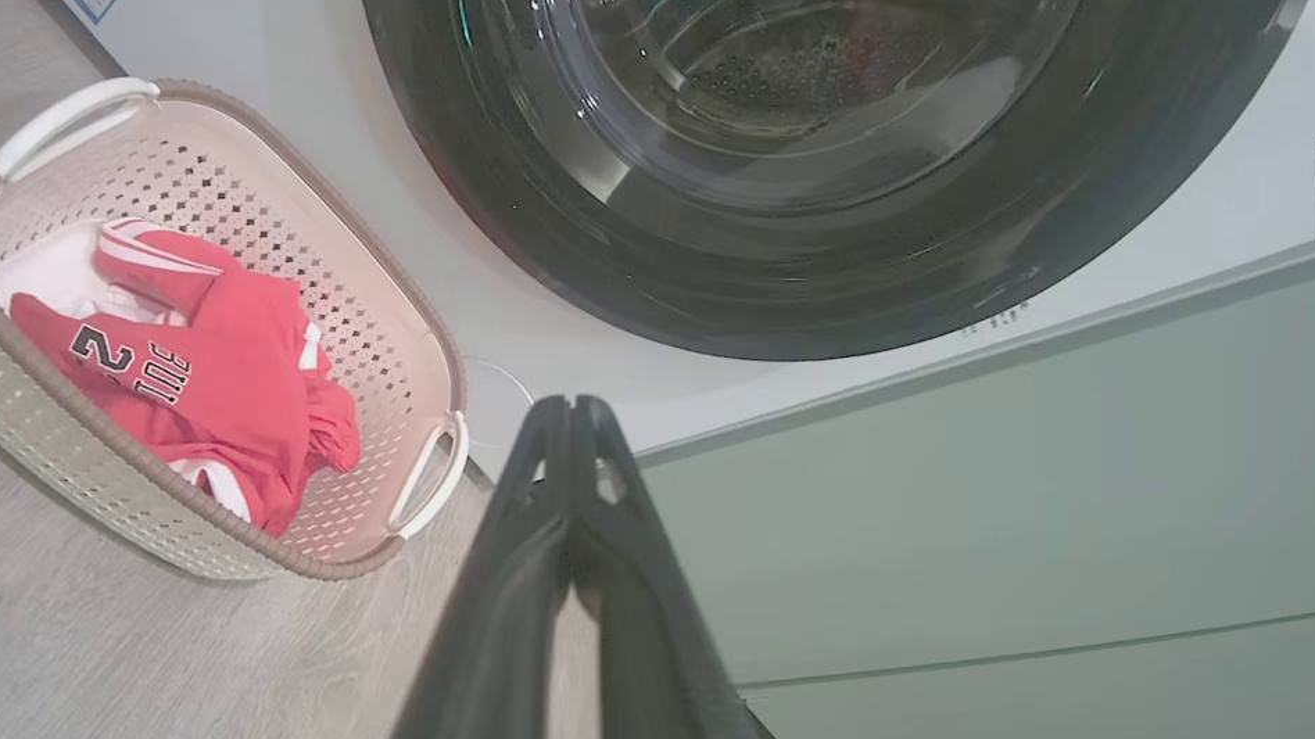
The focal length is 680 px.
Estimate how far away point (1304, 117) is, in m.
0.367
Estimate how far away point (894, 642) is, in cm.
79.0
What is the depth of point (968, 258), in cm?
43.2
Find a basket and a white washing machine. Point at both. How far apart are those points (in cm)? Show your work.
Basket: at (162, 154), depth ≈ 46.4 cm
White washing machine: at (778, 126), depth ≈ 47.4 cm
Difference in the image plane ≈ 43.0 cm
Depth difference = 47.4 - 46.4 = 1.0 cm
Straight-line distance = √(difference in the image plane² + depth difference²) = √(43.0² + 1.0²) = 43.0 cm
